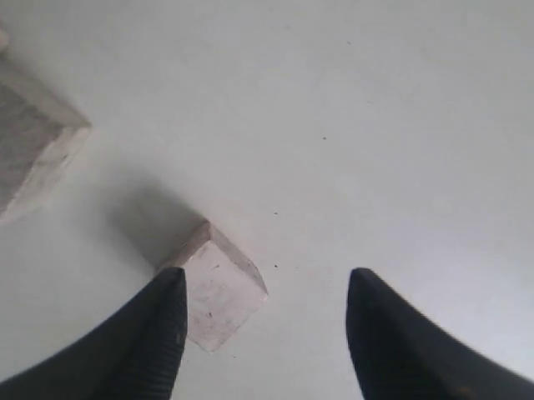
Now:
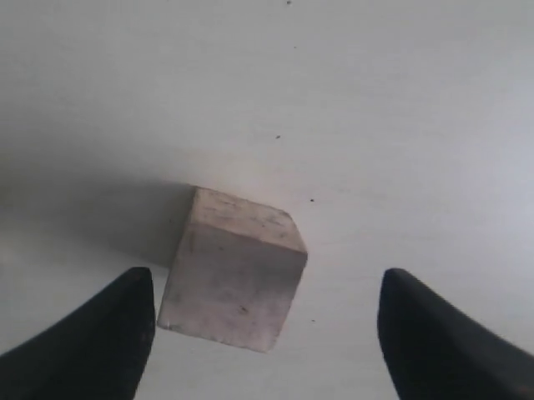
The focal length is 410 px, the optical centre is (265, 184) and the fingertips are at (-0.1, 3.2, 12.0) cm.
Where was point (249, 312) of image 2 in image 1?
[212, 318]
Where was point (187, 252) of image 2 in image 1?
[196, 257]
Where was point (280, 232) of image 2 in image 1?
[253, 274]
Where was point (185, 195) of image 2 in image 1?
[195, 223]
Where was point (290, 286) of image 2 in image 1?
[247, 311]
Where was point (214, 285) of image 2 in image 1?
[200, 289]
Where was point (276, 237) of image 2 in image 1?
[251, 276]
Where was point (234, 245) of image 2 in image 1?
[226, 267]
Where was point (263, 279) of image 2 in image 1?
[232, 299]
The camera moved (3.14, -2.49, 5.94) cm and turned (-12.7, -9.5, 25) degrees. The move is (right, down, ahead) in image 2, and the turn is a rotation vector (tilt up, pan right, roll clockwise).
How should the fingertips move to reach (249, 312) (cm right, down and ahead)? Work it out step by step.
Same point in image 1: (212, 318)
Lens distortion: small
With the camera's turn undone = (212, 318) rotated by (12.7, 9.5, -25) degrees = (319, 220)
Shift in y = 220 − 312 = -92 px
Pixels from centre = 220 − 184 = 36 px
Depth = (focal length × move down − pixels from centre × move ahead) / shift = (410 × (-2.49) − 36 × 5.94) / (-92) = (-1020.9 − 213.84) / (-92) = -1234.74 / (-92) = 13.4 cm
Right of the camera = (x − centre x) × depth / focal length = (249 − 265) × 13.4 / 410 = -0.5 cm
Down from the camera = (y − centre y) × depth / focal length = (312 − 184) × 13.4 / 410 = 4.2 cm
Offset = (right, down, depth) − fingertips = (-0.5, 4.2, 13.4) − (-0.1, 3.2, 12.0) = (-0.4, 1.0, 1.4) cm
Between the fingers? maybe
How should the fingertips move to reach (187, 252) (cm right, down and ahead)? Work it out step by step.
Same point in image 1: (196, 257)
Lens distortion: small
With the camera's turn undone = (196, 257) rotated by (12.7, 9.5, -25) degrees = (280, 175)
Shift in x = 280 − 187 = 93 px
Pixels from centre = 280 − 265 = 15 px
Depth = (focal length × move right − pixels from centre × move ahead) / shift = (410 × 3.14 − 15 × 5.94) / 93 = (1287.4 − 89.1) / 93 = 1198.3 / 93 = 12.9 cm
Right of the camera = (x − centre x) × depth / focal length = (187 − 265) × 12.9 / 410 = -2.5 cm
Down from the camera = (y − centre y) × depth / focal length = (252 − 184) × 12.9 / 410 = 2.1 cm
Offset = (right, down, depth) − fingertips = (-2.5, 2.1, 12.9) − (-0.1, 3.2, 12.0) = (-2.4, -1.1, 0.9) cm
Between the fingers? maybe
